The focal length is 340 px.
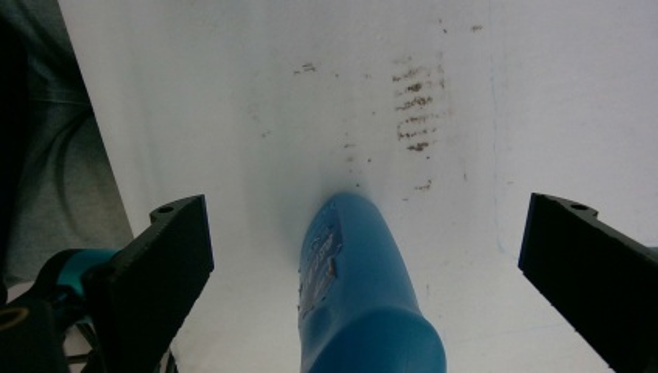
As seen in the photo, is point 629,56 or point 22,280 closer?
point 629,56

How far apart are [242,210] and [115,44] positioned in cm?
15.1

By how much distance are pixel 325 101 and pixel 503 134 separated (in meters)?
0.143

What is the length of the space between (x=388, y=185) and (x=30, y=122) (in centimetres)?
37.1

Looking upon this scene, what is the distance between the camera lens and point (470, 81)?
0.255 meters

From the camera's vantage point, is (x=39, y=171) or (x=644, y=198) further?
(x=39, y=171)

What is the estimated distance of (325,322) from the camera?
14.2 cm

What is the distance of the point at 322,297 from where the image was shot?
16.3cm

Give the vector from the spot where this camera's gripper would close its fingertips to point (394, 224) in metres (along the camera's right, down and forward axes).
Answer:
(0.047, 0.026, 0.170)

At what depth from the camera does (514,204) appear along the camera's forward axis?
0.922 ft

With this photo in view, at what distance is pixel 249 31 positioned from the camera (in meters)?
0.241

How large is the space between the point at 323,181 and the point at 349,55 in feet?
0.318

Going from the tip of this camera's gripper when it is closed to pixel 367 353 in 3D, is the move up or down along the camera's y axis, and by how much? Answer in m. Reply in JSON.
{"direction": "down", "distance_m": 0.053}

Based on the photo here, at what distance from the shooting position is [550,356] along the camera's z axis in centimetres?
32.2

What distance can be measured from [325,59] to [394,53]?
0.170ft

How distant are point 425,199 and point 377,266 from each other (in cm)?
12.9

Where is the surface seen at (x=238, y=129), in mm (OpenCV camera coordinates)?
(-69, -43, 259)

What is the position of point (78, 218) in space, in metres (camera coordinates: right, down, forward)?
(-0.270, 0.035, 0.362)

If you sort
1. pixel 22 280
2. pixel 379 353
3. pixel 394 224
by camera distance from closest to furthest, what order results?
pixel 379 353 < pixel 394 224 < pixel 22 280

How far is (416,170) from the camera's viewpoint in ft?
0.889

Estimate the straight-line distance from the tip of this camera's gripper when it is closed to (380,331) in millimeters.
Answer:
50

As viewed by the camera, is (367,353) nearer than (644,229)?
Yes

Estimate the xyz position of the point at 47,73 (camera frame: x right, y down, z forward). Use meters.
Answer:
(-0.291, -0.116, 0.347)

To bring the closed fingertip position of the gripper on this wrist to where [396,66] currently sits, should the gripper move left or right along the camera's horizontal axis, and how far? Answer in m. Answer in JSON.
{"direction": "right", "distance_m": 0.042}

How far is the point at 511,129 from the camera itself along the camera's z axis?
0.265 metres

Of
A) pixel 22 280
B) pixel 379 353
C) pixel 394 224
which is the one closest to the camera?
pixel 379 353

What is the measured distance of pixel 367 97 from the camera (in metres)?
0.255
